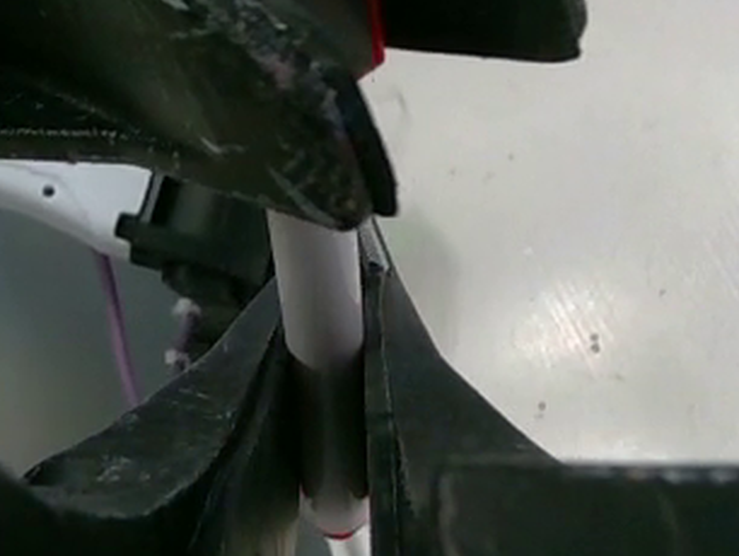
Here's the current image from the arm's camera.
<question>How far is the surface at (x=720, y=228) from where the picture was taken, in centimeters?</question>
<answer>45.4 centimeters.</answer>
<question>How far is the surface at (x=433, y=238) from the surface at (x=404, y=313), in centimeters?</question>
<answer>42.3 centimeters.</answer>
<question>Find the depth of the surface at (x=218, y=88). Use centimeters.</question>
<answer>6.7 centimeters.</answer>
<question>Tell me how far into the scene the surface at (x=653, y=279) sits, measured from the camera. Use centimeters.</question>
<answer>46.6 centimeters.</answer>
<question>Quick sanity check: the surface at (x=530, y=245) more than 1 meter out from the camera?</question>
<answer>No.</answer>
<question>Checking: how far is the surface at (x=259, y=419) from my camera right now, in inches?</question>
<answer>3.6 inches.</answer>
